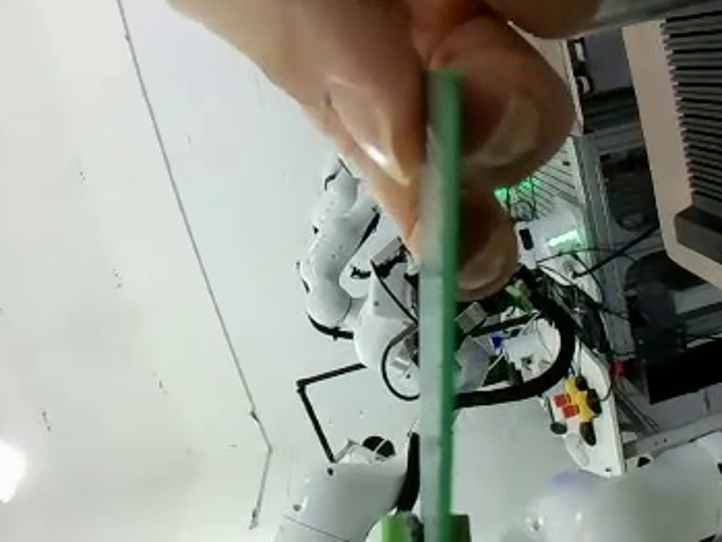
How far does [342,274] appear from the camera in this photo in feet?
6.34

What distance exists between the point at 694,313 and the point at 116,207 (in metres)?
4.04

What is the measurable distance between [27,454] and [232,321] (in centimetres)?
208.2

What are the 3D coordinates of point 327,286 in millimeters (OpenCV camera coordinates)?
(-86, 39, 1934)

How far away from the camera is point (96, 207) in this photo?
496.4cm

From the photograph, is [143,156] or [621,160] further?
[143,156]

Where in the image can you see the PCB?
(441, 358)

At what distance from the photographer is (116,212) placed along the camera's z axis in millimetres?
4987

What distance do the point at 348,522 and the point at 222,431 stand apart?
195.52 inches

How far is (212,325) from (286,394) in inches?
30.48

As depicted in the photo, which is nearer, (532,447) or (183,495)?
(532,447)

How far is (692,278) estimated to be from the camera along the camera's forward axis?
6.546 ft

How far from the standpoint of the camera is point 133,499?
17.665ft

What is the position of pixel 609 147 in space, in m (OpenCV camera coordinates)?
(0.604, -0.312, 1.748)

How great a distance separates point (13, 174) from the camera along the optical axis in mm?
4835

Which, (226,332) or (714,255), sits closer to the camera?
(714,255)

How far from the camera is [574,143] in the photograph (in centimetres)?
174.7

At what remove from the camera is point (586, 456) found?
2288 millimetres
